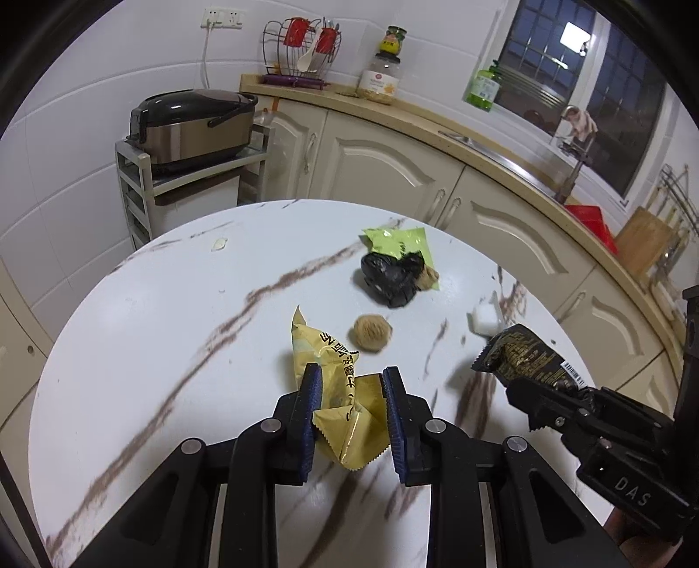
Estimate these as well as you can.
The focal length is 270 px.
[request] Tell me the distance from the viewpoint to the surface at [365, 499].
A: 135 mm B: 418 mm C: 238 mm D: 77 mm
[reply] A
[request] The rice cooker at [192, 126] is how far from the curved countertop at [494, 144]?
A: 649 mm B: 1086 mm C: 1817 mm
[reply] B
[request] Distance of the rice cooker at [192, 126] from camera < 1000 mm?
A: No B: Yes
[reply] B
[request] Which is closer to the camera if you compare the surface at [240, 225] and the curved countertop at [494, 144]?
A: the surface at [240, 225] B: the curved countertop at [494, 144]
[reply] A
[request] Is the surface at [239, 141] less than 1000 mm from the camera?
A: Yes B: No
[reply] A
